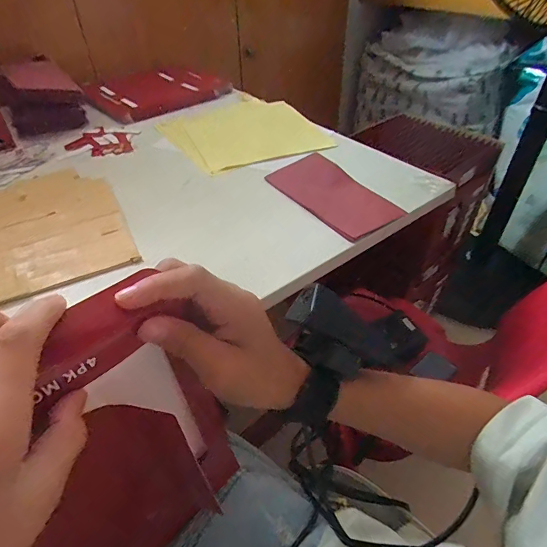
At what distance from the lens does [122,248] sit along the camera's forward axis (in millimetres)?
435

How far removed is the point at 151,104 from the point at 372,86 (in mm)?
880

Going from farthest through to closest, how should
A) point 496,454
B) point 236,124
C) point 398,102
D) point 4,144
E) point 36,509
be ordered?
point 398,102, point 236,124, point 4,144, point 496,454, point 36,509

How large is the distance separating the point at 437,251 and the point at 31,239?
0.798m

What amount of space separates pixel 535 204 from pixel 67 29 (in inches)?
48.83

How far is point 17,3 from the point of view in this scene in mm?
750

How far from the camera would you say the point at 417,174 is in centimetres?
56.2

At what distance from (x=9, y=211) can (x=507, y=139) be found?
141.0cm

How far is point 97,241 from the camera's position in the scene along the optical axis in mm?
441

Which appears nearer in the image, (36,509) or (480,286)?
(36,509)

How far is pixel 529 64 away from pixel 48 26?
116.7 cm

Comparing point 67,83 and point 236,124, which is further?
point 236,124

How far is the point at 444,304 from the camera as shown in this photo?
4.144 feet

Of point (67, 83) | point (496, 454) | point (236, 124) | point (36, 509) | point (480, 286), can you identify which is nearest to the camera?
point (36, 509)

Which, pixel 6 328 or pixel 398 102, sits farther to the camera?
pixel 398 102

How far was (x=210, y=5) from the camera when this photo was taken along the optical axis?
0.973 m

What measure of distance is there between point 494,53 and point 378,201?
3.042 feet

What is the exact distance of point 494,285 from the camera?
3.824 ft

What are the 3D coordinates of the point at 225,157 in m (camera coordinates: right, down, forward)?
(-0.112, -0.270, 0.903)

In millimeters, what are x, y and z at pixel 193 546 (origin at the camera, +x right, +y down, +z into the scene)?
(-67, 228, 323)

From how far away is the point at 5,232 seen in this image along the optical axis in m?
0.447

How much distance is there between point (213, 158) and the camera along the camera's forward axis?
90.9 centimetres

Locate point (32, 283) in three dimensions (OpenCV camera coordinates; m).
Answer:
(-0.244, 0.010, 0.393)
